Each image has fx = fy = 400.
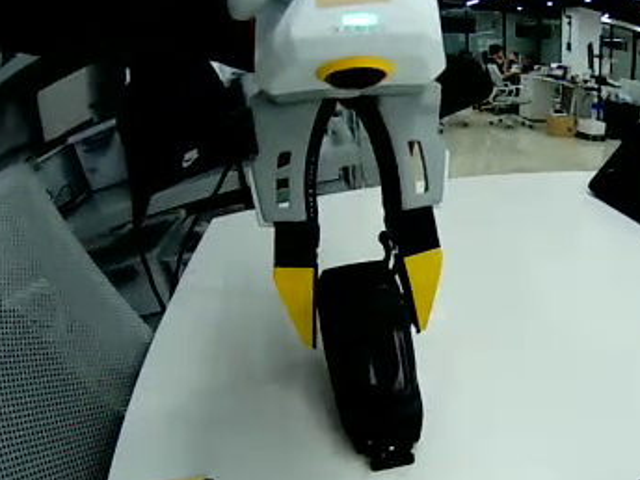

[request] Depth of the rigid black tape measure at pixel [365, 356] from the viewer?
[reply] 175 mm
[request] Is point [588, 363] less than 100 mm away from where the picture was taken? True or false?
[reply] false
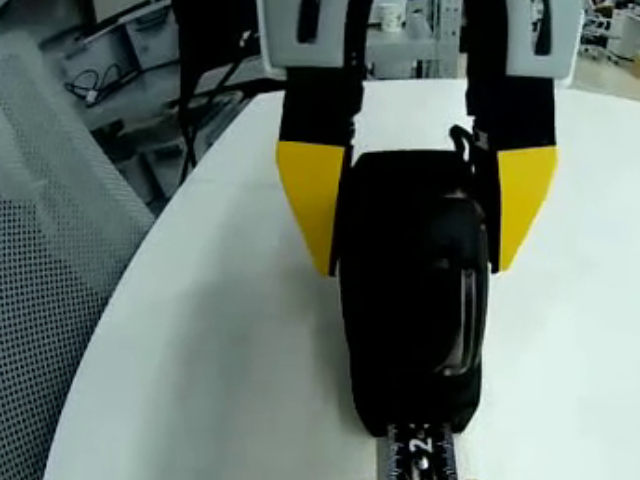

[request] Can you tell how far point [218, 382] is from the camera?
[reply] 168 mm
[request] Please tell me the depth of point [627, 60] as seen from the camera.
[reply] 3312 mm
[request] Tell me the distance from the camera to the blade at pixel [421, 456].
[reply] 112 mm
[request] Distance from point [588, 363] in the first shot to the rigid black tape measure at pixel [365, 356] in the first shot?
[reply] 165 mm
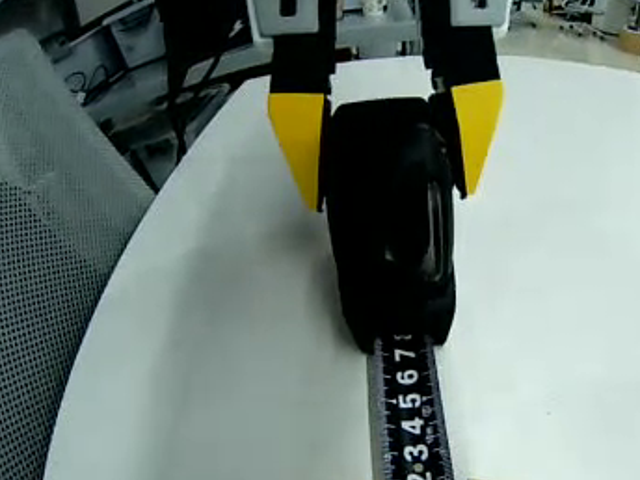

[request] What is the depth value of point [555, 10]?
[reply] 3581 mm
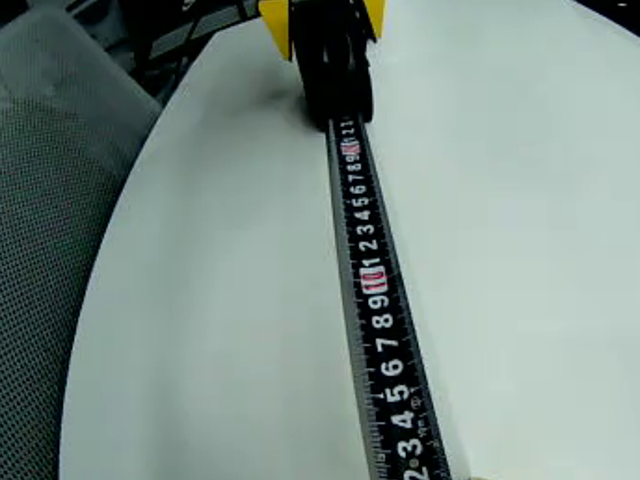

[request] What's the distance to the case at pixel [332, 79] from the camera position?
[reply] 238 mm
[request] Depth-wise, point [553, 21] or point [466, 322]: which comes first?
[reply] point [466, 322]
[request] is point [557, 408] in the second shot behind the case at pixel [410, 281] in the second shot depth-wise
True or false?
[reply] true
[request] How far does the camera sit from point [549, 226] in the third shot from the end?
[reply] 213 mm
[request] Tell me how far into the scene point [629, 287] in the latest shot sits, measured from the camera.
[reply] 139 mm
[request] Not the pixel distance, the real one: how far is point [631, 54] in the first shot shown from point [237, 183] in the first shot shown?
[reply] 6388 mm
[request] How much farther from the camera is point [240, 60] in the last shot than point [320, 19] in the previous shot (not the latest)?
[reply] 301 mm
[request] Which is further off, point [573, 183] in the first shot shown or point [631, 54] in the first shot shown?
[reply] point [631, 54] in the first shot shown
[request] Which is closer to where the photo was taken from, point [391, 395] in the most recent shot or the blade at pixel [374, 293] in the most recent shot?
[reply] point [391, 395] in the most recent shot
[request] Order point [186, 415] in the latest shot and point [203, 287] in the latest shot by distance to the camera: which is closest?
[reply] point [186, 415] in the latest shot
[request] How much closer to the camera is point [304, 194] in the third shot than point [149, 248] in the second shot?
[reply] 105 mm
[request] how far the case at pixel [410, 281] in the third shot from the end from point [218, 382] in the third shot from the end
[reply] 110 mm
